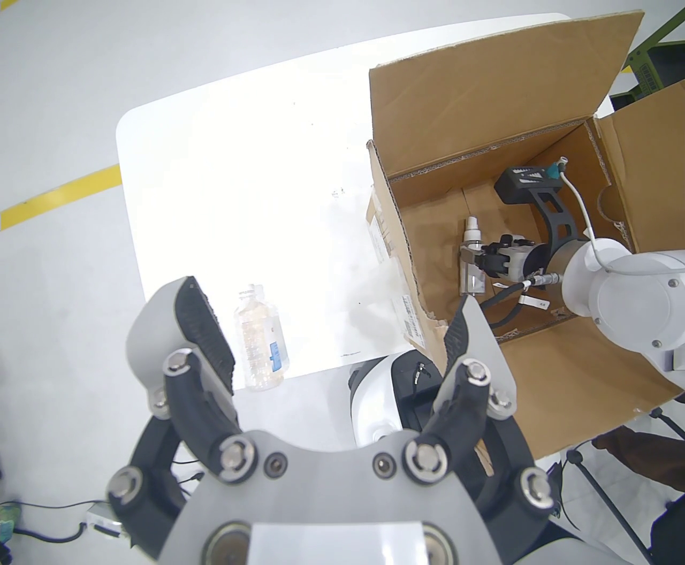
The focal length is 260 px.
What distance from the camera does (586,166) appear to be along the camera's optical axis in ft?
1.062

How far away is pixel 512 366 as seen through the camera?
0.945ft

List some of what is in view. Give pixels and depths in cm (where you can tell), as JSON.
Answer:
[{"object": "clear bottle", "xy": [260, 342]}, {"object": "table", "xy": [230, 176], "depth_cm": 48.3}, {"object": "box", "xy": [481, 97], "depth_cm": 24.9}]

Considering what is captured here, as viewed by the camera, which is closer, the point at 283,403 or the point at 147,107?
the point at 147,107

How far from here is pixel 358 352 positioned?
1.559 feet

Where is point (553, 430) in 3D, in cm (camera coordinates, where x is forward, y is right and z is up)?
(24.6, 22.6, -14.9)

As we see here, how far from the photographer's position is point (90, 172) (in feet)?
3.659

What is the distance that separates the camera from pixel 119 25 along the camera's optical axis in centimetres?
112.6

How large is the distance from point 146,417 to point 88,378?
0.333 metres

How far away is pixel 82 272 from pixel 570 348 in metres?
1.663

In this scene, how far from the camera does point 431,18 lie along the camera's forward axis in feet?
3.575

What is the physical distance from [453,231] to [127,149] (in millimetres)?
658

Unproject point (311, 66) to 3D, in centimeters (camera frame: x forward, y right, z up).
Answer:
(47.4, -4.3, 42.2)

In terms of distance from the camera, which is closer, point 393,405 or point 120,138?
point 120,138

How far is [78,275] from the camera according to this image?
3.653 feet

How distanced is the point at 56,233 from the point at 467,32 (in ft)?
5.667

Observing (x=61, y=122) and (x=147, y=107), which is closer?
(x=147, y=107)

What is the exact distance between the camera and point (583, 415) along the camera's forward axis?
0.246 m
